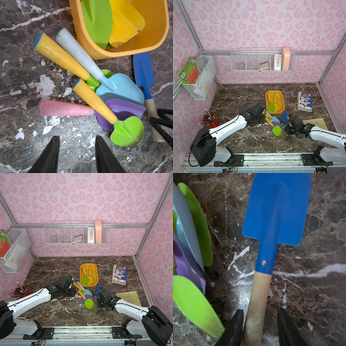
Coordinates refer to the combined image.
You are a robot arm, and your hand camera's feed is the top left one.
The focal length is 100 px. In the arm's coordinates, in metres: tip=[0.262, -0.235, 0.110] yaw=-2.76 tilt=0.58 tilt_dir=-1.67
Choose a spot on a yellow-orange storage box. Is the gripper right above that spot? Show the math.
Yellow-orange storage box: at (154, 30)
Going straight down, the gripper lands at: (63, 115)
Gap right in the picture ≈ 0.163 m
Gap up in the picture ≈ 0.152 m
Picture right, in the arm's axes = (cos(yaw), sin(yaw)) = (cos(-2.76), sin(-2.76)) = (-0.928, -0.372)
Picture up, in the arm's axes = (-sin(yaw), cos(yaw)) = (0.372, -0.928)
Move = gap right * picture right + gap up * picture up = 0.163 * (-0.928, -0.372) + 0.152 * (0.372, -0.928) = (-0.095, -0.202) m
Target = tip + move = (0.262, -0.235) + (-0.095, -0.202) = (0.167, -0.437) m
Distance to move = sqrt((-0.095)^2 + (-0.202)^2) = 0.223 m
Lined up (within 0.02 m)? 0.223 >= 0.02, so no
